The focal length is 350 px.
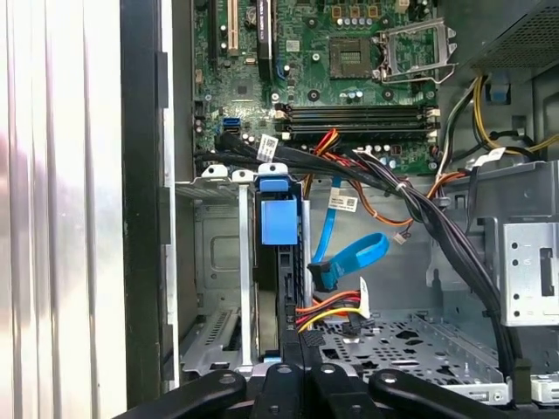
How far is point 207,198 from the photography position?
0.346 metres

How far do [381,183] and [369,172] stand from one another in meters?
0.014

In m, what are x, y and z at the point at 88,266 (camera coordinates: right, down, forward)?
(-0.198, 0.056, 0.361)

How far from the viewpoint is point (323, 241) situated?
300mm

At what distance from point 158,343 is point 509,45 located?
0.340m

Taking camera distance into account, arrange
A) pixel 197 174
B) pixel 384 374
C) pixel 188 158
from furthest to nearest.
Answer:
pixel 197 174
pixel 188 158
pixel 384 374

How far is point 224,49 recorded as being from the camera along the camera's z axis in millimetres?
337

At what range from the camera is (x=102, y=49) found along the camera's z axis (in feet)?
1.196

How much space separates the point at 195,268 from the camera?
352mm

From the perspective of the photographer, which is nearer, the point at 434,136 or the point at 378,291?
the point at 434,136

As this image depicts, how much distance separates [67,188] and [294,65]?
0.269m

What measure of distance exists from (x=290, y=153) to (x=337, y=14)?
17.6cm

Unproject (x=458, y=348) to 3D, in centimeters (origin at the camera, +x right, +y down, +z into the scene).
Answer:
(13.7, 10.2, 25.9)

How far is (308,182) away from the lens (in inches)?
11.67

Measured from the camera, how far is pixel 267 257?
0.209 metres

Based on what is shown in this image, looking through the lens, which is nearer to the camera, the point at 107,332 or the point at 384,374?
the point at 384,374

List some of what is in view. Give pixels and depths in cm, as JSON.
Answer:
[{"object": "silvery perforated cage", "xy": [406, 351], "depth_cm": 27.5}]

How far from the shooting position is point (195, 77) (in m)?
0.344
